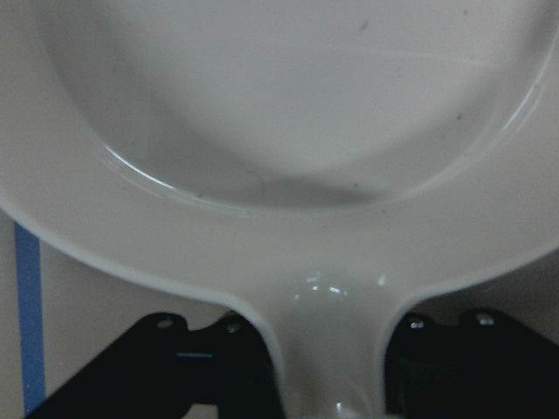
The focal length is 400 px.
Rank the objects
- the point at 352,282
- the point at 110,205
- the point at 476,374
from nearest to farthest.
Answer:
the point at 476,374 → the point at 352,282 → the point at 110,205

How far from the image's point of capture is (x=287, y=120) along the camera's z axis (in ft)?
0.479

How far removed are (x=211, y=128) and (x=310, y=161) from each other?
38 millimetres

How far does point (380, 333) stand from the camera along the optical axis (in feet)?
0.353

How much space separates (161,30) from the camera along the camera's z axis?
0.467 feet

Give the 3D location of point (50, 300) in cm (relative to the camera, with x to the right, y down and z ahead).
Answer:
(-9.1, 3.6, 15.8)

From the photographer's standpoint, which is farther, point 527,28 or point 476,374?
point 527,28

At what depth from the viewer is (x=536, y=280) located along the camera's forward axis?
0.512 ft

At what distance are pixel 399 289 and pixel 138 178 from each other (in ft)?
0.328

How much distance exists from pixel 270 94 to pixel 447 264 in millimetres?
84

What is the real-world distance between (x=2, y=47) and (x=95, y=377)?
0.113 metres

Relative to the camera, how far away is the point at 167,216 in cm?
14.5

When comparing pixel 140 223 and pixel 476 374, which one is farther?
pixel 140 223

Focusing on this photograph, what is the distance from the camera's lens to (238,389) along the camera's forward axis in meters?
0.083

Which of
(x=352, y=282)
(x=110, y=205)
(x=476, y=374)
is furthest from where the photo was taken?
(x=110, y=205)

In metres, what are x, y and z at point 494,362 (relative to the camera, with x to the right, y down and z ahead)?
(0.049, 0.036, 0.094)

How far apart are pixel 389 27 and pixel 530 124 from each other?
6.2cm

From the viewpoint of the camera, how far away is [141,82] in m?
0.146

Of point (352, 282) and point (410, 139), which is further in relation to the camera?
point (410, 139)

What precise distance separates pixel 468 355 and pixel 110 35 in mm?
152

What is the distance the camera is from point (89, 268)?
158mm

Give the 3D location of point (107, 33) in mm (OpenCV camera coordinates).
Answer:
(-63, -63, 144)

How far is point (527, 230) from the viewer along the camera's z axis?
0.134 metres
